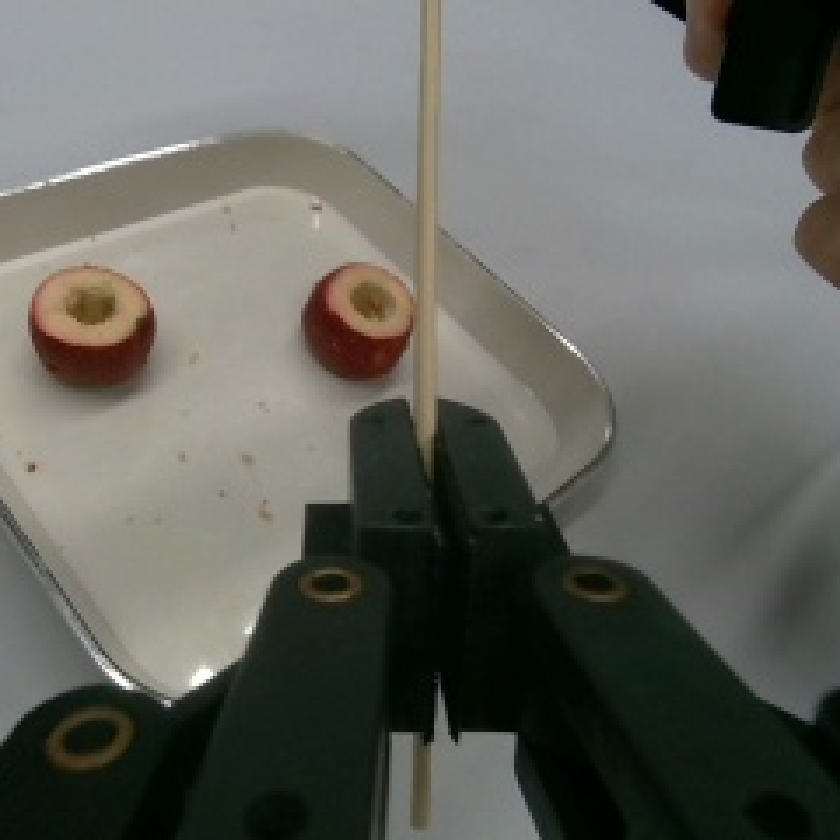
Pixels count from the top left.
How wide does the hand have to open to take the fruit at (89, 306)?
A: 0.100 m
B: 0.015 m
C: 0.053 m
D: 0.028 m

D

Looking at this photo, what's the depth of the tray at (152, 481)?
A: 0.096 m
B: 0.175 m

B

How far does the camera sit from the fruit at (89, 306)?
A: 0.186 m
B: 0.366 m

A

